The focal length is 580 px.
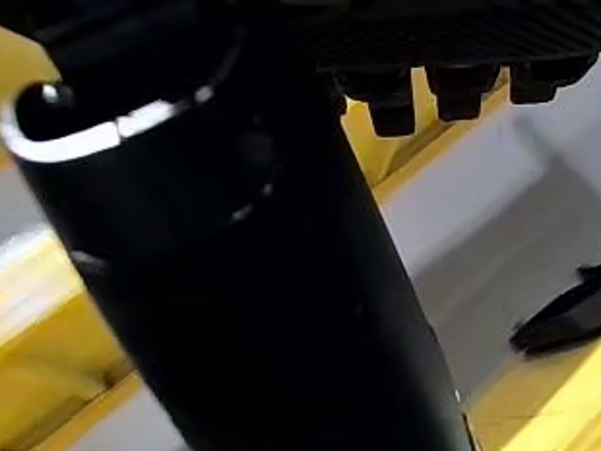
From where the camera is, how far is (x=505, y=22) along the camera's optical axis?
0.060 m

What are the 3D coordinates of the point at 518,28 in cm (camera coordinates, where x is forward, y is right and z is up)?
(6.2, 2.3, 2.1)

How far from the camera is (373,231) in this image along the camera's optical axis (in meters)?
0.063

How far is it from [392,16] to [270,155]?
20 mm

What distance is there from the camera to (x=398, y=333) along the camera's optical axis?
0.063 metres

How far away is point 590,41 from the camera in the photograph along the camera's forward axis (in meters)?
0.063

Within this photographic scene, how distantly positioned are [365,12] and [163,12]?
19 mm

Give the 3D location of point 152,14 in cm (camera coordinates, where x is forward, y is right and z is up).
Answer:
(5.3, -1.2, 1.7)

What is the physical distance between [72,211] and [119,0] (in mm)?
18

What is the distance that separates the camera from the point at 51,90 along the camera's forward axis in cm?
5.7

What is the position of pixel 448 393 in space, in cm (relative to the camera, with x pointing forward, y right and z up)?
(7.1, 1.9, -2.1)

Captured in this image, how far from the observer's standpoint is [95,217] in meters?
0.055

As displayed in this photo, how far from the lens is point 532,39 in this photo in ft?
0.209

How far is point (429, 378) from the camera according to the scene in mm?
67

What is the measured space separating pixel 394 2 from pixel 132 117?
2.6cm

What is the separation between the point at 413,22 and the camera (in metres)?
0.061

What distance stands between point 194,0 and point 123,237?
2.1cm
